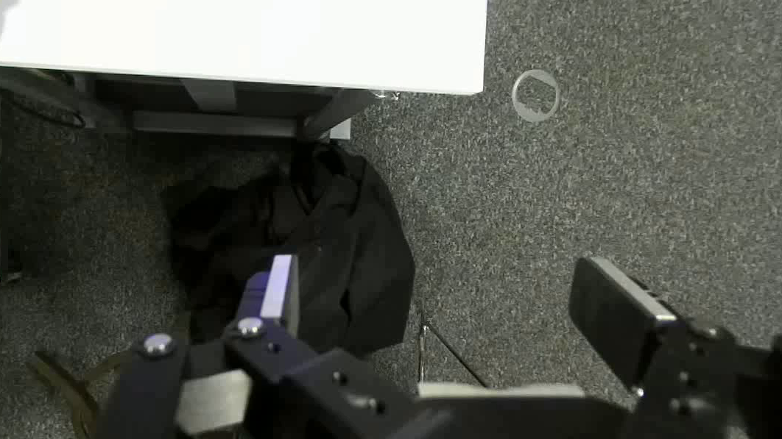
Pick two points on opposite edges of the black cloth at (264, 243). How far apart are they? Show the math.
Real span ≈ 55.4 cm
Endpoints: (173, 236), (412, 255)
Apparent span = sqrt((412 - 173)^2 + (255 - 236)^2) = 240 px
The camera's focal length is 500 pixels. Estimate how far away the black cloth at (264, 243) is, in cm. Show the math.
Distance = focal length * real span / apparent span = 500 * 55.4 / 240 = 115.4 cm
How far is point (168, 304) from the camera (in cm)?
121.7
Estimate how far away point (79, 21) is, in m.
0.519
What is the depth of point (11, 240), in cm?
114.9
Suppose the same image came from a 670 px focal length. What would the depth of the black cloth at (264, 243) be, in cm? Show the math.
Distance = focal length * real span / apparent span = 670 * 55.4 / 240 = 154.7 cm
